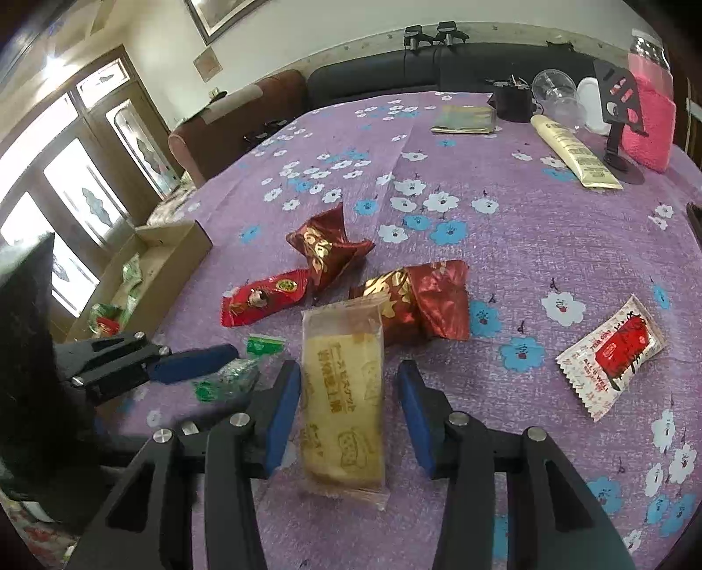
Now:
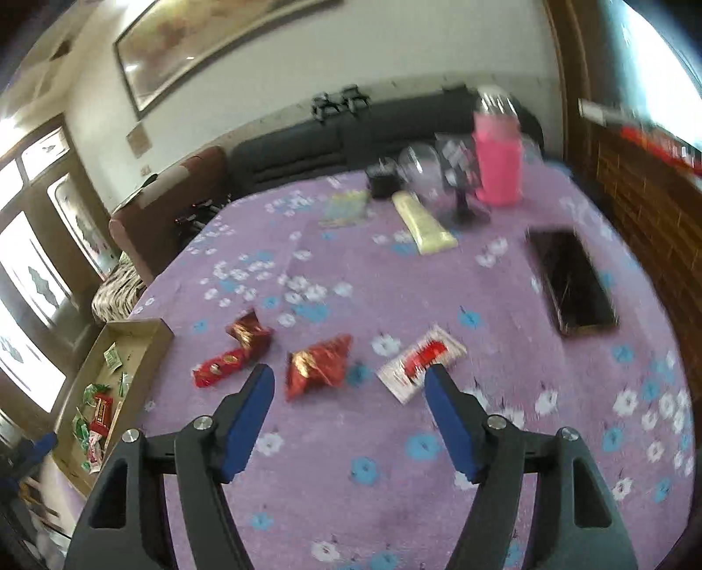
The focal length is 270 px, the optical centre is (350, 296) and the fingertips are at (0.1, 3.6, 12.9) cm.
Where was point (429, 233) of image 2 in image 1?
[590, 164]
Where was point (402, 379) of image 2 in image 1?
[598, 376]
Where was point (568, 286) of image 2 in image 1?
out of view
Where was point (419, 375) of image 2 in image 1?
[623, 376]
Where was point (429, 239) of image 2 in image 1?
[592, 171]
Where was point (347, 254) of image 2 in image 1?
[480, 164]
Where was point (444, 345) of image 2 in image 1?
[646, 330]
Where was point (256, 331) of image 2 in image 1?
[339, 243]
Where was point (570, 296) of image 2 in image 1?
out of view
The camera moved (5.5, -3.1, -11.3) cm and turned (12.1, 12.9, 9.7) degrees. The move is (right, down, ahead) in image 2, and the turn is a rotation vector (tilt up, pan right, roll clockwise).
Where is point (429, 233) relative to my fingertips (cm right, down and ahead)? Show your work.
Match in image 1: (590, 164)
Lens distortion: too large to triangulate
Depth by eye ≈ 32.7 cm
Right of the camera ≈ 10.1 cm
Down from the camera ≈ -8.1 cm
Offset = (right, down, depth) − fingertips = (10.1, -8.1, 32.7) − (0.1, 3.6, 12.9) = (10.0, -11.7, 19.8) cm
If I closed now, would that point be between the fingertips? no
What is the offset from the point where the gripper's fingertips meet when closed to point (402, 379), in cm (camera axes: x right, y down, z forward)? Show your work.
Match in image 1: (598, 376)
Lens distortion: too large to triangulate
Depth by eye ≈ 21.0 cm
Right of the camera ≈ 4.2 cm
Down from the camera ≈ 6.7 cm
Offset = (right, down, depth) − fingertips = (4.2, 6.7, 21.0) − (0.1, 3.6, 12.9) = (4.1, 3.1, 8.1) cm
If I closed now, would that point be between the fingertips? no
